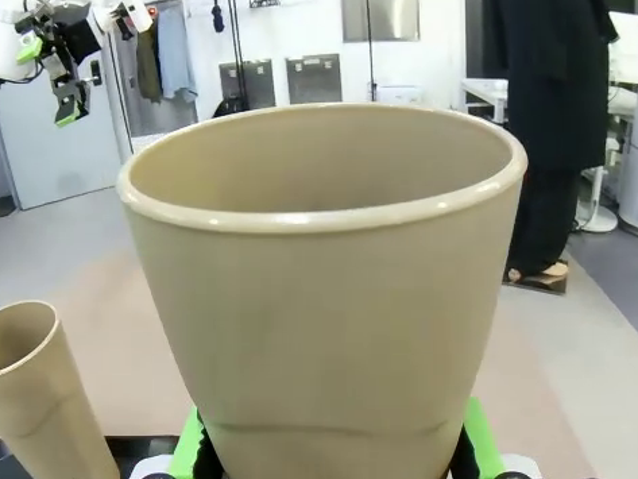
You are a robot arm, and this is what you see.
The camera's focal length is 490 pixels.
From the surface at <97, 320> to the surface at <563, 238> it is 2.02 m.
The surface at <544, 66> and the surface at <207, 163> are 1.85 m apart.
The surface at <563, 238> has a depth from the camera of 2.04 m.
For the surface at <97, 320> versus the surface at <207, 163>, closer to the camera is the surface at <207, 163>.
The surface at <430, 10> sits 3.59 m from the camera.
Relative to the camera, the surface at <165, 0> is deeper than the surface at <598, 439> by 2.07 m.
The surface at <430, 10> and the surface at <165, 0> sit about 2.08 m from each other.
